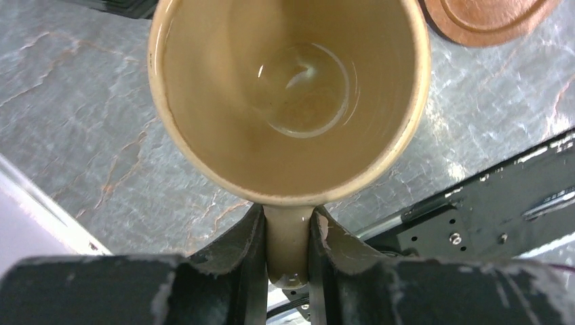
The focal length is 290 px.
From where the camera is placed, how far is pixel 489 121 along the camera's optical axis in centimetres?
25.5

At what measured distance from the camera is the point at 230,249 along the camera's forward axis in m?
0.080

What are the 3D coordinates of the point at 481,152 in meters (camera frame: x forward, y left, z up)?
(0.268, -0.174, 0.011)

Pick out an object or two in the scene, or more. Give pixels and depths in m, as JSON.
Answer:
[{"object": "tan mug", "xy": [288, 95], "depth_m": 0.162}]

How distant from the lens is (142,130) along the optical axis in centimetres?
24.8

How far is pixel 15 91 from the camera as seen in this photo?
0.758 feet

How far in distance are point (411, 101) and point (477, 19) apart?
17.8cm

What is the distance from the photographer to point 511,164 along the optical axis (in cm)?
27.3

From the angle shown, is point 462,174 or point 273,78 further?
point 462,174

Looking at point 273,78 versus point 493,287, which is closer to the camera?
point 493,287

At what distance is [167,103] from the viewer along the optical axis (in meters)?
0.100

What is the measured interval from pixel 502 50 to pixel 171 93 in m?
0.255

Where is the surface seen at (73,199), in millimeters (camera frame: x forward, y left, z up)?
(273, 205, -34)

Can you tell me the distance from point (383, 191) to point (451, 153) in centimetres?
7.0

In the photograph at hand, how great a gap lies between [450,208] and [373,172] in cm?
23.1

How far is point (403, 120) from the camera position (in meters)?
0.095

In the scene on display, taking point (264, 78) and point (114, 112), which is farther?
point (114, 112)

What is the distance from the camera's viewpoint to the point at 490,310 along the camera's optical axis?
0.031 m
